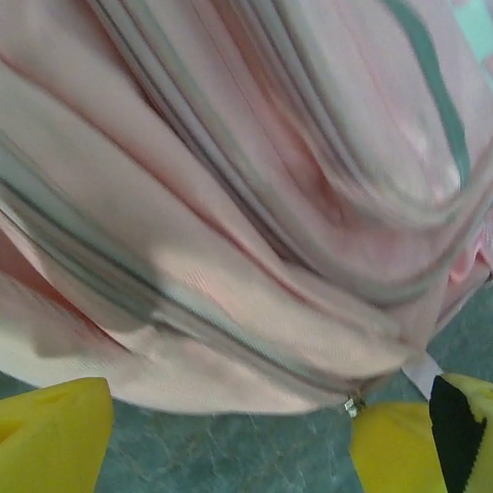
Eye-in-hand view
- how far forward along the gripper's pointing direction is the bag at (249, 205) relative to the finger tips
[mm] Just the number.
= 47
- How far must I translate sideways so my jaws align with the bag at (249, 205), in mm?
= left 6
